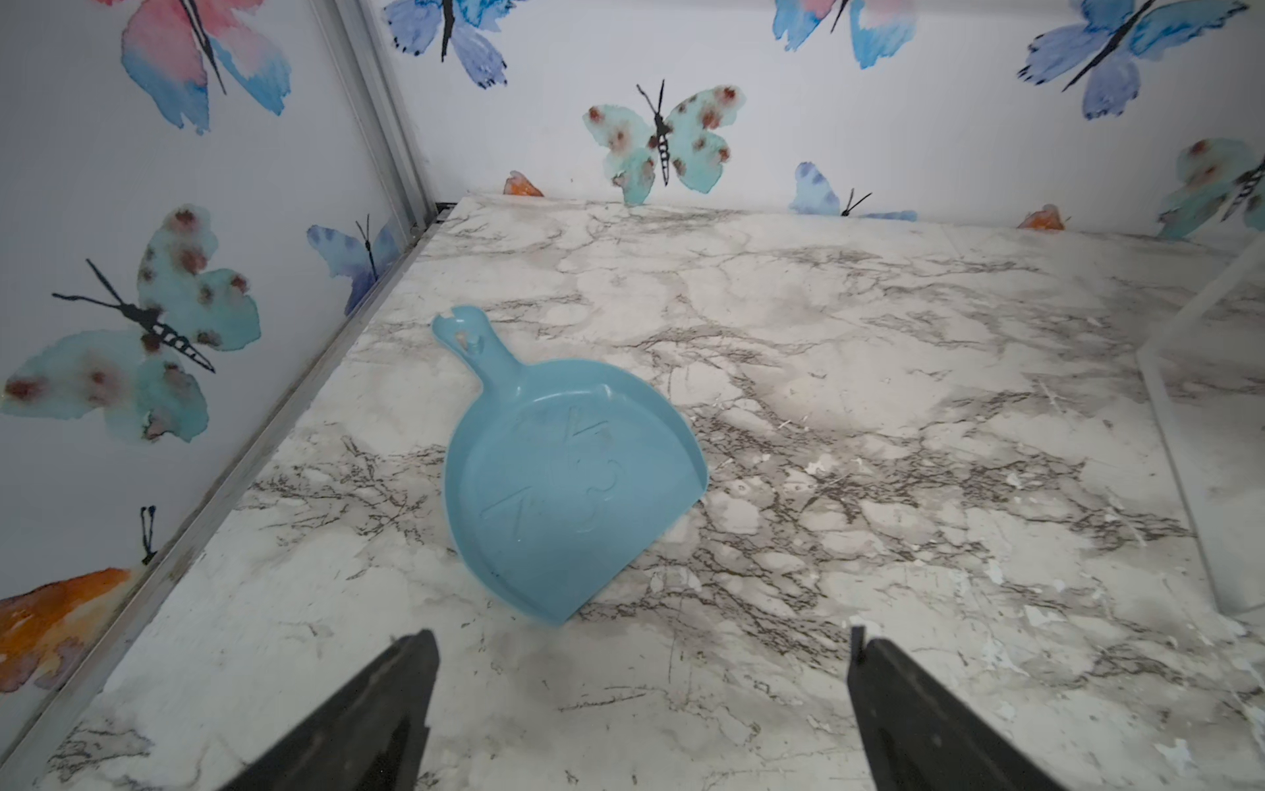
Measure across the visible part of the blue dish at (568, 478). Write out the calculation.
Actual size ≈ 13.1 cm
Edge pixels: (447, 517), (613, 366)
Apparent size = √((613 − 447)² + (517 − 366)²) = 224 px
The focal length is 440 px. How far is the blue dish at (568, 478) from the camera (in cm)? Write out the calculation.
Depth = focal length × actual size / apparent size = 440 × 13.1 / 224 = 25.7 cm
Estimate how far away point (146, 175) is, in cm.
28.3
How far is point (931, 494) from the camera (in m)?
0.263
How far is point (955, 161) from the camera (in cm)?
41.9
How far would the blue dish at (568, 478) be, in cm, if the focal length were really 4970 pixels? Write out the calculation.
Depth = focal length × actual size / apparent size = 4970 × 13.1 / 224 = 290.7 cm
